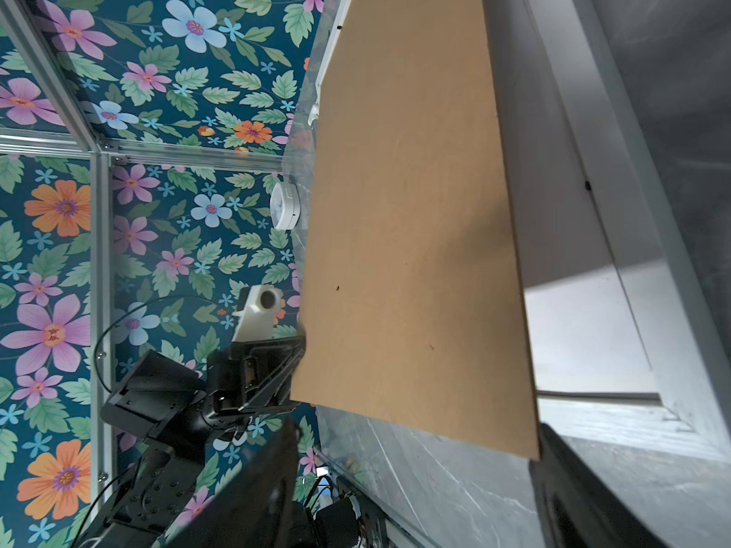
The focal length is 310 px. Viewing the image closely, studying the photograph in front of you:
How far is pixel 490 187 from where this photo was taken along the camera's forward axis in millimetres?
106

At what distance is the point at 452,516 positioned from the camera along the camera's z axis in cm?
29.2

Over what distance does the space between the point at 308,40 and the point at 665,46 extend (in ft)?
2.064

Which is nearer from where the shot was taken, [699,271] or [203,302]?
[699,271]

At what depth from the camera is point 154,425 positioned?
1.177 ft

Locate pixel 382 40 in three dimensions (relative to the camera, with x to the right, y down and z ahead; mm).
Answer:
(14, -160, 219)

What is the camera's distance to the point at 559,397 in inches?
6.93

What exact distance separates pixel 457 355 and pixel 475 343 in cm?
1.0

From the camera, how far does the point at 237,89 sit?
694 mm

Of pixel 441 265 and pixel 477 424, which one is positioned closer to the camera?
pixel 477 424

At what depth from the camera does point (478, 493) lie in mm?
254

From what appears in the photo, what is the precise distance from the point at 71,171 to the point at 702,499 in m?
1.096

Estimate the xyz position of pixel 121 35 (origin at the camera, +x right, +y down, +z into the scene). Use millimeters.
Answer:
(-402, -376, 571)

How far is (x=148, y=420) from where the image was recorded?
0.357 m

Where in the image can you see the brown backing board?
(417, 238)

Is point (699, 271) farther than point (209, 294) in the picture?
No

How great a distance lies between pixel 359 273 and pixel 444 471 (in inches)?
8.64

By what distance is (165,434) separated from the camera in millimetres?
364
